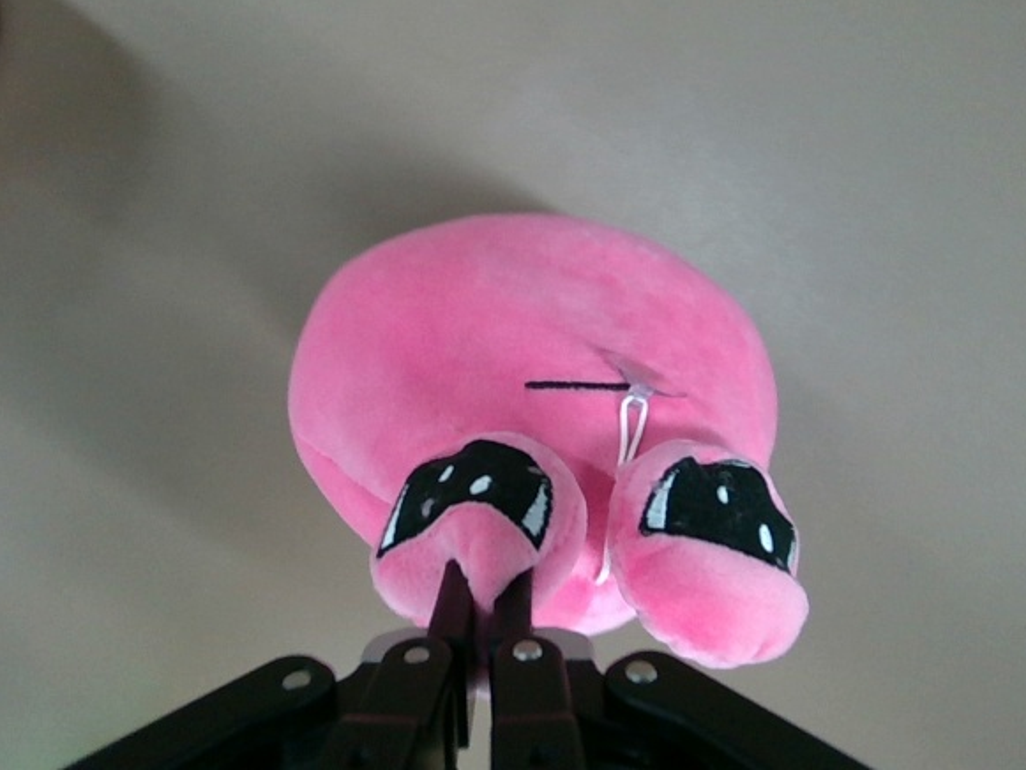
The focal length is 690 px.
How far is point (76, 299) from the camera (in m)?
0.459
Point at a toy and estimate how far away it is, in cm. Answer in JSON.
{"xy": [527, 391], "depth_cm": 20.5}
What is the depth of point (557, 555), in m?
0.159
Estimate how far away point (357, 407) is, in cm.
22.3
